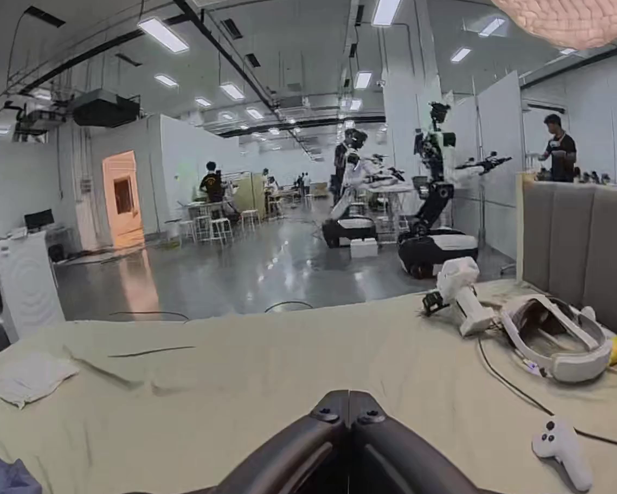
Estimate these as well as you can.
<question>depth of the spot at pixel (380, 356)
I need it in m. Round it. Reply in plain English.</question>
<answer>The camera is separated from the spot at pixel (380, 356) by 0.64 metres.</answer>
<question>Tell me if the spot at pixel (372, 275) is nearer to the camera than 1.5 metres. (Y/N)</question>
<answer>N</answer>
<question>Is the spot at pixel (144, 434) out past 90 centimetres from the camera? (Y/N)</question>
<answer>N</answer>
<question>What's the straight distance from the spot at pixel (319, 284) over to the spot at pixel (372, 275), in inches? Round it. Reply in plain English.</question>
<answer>Straight-line distance, the spot at pixel (319, 284) to the spot at pixel (372, 275): 20 inches.</answer>
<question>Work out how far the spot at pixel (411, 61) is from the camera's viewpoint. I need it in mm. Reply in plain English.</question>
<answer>Measured from the camera, the spot at pixel (411, 61) is 5119 millimetres away.</answer>
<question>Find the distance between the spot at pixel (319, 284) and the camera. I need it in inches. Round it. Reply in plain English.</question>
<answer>The spot at pixel (319, 284) has a depth from the camera of 106 inches.</answer>
